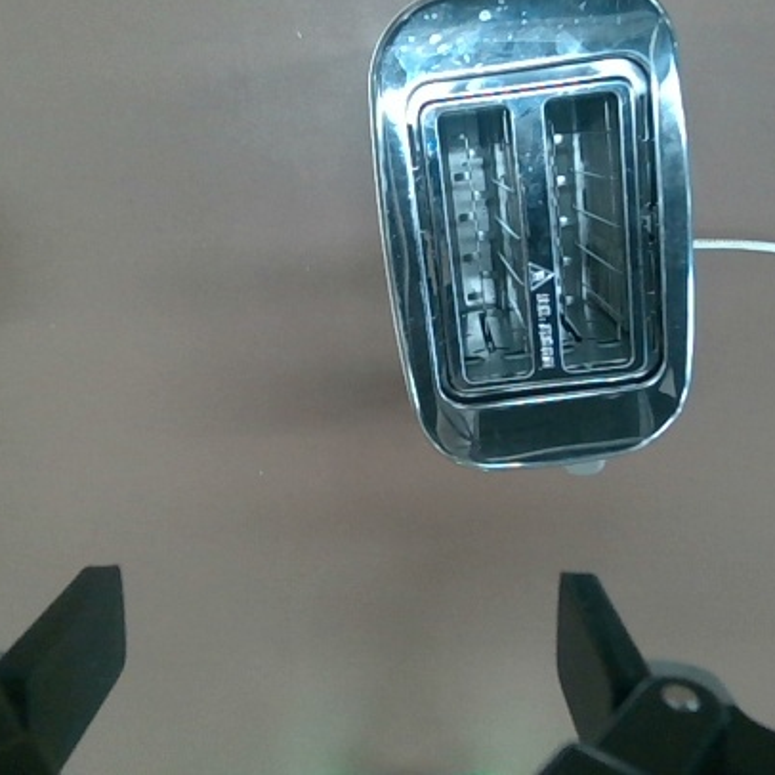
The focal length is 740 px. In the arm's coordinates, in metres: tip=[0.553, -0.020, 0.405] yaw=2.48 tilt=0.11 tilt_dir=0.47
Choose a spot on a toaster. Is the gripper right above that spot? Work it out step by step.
Toaster: at (535, 222)
Going straight down, the gripper lands at: (401, 282)
Error right in the picture ≈ 0.073 m
Error up in the picture ≈ 0.061 m
Picture right, in the arm's axes = (cos(yaw), sin(yaw)) = (cos(2.48), sin(2.48)) = (-0.789, 0.614)
Picture up, in the arm's axes = (-sin(yaw), cos(yaw)) = (-0.614, -0.789)
Move = error right × picture right + error up × picture up = 0.073 × (-0.789, 0.614) + 0.061 × (-0.614, -0.789) = (-0.095, -0.003) m
New position = tip + move = (0.553, -0.020) + (-0.095, -0.003) = (0.458, -0.023) m
Length of the move = √((-0.095)² + (-0.003)²) = 0.095 m
Lined up (within 0.02 m)? 0.095 ≥ 0.02, so no
